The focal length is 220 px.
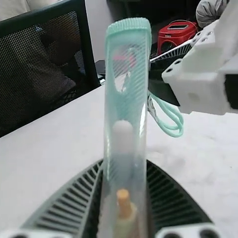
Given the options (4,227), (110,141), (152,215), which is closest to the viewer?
(152,215)

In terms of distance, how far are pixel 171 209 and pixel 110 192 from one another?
0.042m

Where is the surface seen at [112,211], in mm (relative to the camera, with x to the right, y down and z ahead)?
(-4, 53, 129)

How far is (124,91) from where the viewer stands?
0.145 metres

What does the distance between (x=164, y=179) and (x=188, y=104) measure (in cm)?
6.7

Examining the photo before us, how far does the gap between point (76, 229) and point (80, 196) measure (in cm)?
1.9

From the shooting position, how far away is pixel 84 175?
131 millimetres

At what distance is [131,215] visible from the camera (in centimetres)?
12.6

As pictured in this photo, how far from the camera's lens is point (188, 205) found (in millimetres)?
106

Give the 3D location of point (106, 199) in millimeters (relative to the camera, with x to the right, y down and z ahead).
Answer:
(-7, 47, 133)

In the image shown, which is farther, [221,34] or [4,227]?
[4,227]

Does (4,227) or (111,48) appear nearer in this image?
(111,48)

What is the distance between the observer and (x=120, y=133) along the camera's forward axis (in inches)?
5.53

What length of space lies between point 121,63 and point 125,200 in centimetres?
8.5

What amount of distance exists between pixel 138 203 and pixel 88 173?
0.034 meters

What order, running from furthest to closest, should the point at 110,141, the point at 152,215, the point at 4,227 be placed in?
the point at 4,227 > the point at 110,141 > the point at 152,215

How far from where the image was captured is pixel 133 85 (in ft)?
0.474

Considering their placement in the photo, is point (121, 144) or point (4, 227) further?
point (4, 227)

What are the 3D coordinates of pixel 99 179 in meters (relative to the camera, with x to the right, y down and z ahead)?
(-0.012, 0.036, 0.133)

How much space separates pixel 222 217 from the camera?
0.258 m

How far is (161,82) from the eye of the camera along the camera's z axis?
6.94 inches

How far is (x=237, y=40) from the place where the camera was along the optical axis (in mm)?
136
